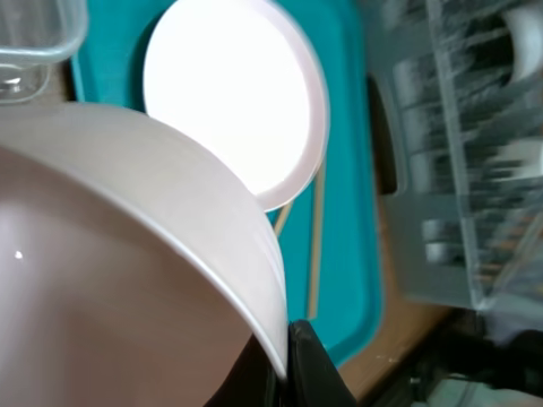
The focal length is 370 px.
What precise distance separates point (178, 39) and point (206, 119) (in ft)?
0.205

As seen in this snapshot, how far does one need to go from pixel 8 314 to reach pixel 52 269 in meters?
0.018

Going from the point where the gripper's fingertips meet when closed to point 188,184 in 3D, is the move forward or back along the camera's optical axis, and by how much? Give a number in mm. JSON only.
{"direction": "back", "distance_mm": 17}

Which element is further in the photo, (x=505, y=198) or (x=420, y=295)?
(x=505, y=198)

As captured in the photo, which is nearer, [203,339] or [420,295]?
[203,339]

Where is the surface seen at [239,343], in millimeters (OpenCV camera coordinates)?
(-10, 44, 116)

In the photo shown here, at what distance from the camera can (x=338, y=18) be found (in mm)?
406

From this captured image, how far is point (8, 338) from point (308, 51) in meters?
0.325

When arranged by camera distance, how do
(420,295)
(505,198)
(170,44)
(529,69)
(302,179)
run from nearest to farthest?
1. (170,44)
2. (302,179)
3. (420,295)
4. (529,69)
5. (505,198)

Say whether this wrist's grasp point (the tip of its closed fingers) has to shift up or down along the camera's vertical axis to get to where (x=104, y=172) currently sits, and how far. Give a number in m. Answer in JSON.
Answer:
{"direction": "up", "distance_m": 0.039}

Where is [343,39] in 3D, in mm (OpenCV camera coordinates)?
(82, -186, 412)

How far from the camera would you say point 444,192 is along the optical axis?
16.43 inches

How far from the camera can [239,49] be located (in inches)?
12.51

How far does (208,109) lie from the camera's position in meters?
0.301

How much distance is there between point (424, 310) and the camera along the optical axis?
55.3cm

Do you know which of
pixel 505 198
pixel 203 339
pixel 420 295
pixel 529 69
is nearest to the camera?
pixel 203 339

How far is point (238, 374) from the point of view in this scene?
0.209 feet

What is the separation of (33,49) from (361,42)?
1.164 ft

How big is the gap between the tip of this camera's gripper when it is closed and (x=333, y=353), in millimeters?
352

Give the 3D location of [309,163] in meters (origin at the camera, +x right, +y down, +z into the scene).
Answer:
(0.038, -0.040, 0.366)

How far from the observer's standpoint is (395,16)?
381mm

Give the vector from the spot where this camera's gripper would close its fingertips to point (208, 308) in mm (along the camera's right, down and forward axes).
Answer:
(-22, -1, 21)

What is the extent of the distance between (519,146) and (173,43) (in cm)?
56.1

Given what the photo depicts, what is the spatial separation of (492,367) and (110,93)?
54.2cm

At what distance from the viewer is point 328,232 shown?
406mm

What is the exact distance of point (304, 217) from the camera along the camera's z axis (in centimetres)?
38.1

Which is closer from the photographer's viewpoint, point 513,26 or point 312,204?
point 312,204
